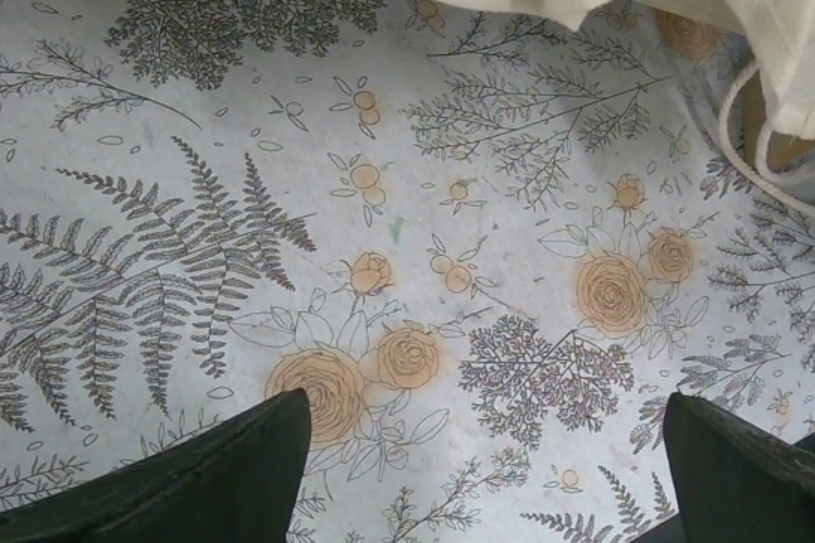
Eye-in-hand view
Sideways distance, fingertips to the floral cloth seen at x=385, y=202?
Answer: Left 4.7 centimetres.
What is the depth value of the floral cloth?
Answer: 28.4 centimetres.
